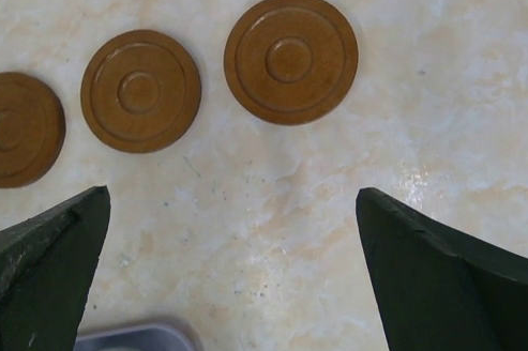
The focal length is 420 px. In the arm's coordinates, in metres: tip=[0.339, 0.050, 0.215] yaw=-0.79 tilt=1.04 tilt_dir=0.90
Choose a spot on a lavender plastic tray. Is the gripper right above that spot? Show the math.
Lavender plastic tray: at (145, 340)
Where the gripper would land: (286, 197)
Offset right in the picture ≈ -0.115 m
Offset up in the picture ≈ -0.116 m
Picture right, in the arm's axes = (cos(yaw), sin(yaw)) = (cos(-0.79), sin(-0.79)) = (0.704, -0.710)
Picture up, in the arm's axes = (-sin(yaw), cos(yaw)) = (0.710, 0.704)
Move = offset right × picture right + offset up × picture up = -0.115 × (0.704, -0.710) + (-0.116) × (0.710, 0.704) = (-0.163, 0.000) m
New position = tip + move = (0.339, 0.050) + (-0.163, 0.000) = (0.176, 0.050) m
Length of the move = √((-0.163)² + 0.000²) = 0.163 m
Lined up (within 0.02 m)? 0.163 ≥ 0.02, so no
